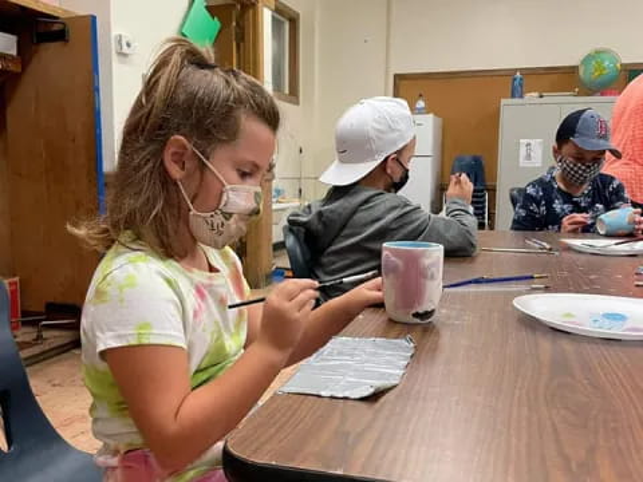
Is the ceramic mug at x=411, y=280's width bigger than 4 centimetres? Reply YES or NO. YES
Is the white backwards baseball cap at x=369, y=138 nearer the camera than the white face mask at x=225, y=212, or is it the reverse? the white face mask
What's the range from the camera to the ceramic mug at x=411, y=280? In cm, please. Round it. 126 centimetres
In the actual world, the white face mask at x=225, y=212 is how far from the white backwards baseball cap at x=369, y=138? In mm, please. 610 millimetres
